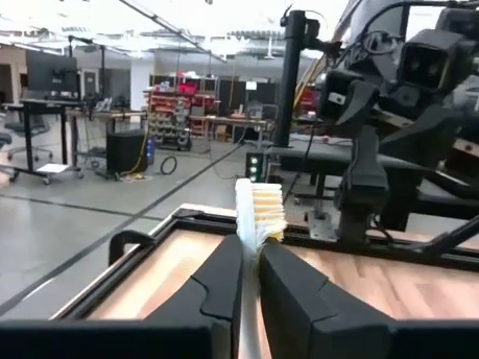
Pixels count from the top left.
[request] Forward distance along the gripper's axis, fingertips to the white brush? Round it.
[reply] About 0.01 m
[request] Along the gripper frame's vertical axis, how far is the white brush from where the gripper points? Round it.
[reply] Up by 0.01 m
